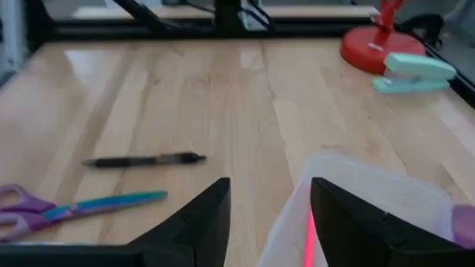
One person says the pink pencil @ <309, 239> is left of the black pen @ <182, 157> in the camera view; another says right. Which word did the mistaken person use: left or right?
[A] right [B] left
B
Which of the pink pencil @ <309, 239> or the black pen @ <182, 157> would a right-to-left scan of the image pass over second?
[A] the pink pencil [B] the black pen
B
